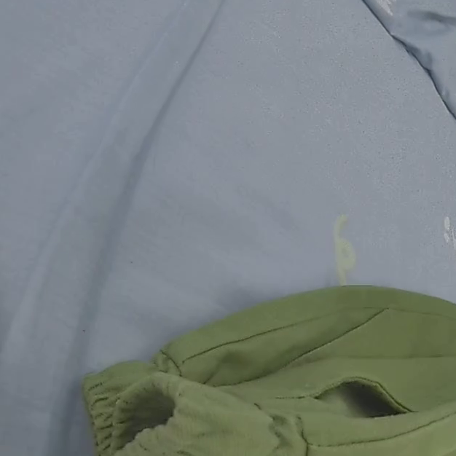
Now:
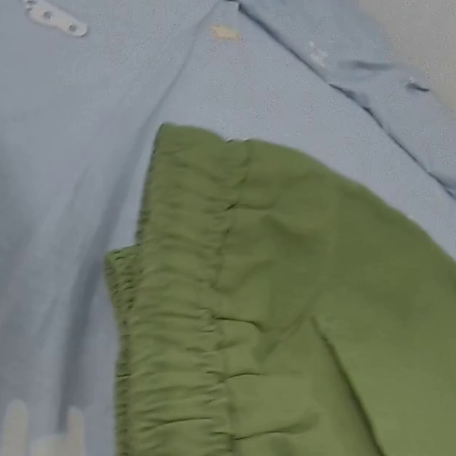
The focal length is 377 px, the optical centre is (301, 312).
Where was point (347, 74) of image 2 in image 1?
[415, 26]
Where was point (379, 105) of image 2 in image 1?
[443, 67]
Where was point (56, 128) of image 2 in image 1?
[19, 164]
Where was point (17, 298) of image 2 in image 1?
out of view
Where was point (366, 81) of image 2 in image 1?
[434, 37]
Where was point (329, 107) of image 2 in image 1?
[386, 70]
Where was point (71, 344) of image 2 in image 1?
out of view
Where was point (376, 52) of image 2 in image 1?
[453, 2]
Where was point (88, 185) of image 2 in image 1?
[62, 258]
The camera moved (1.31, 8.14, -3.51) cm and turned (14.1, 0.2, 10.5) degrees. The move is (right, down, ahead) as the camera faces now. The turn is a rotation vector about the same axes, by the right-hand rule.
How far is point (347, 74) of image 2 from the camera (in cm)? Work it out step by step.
Same point in image 1: (415, 26)
Lens distortion: too large to triangulate
Depth ≈ 48.7 cm
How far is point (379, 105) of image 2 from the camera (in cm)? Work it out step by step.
Same point in image 1: (443, 67)
Lens distortion: too large to triangulate
Depth ≈ 52.7 cm
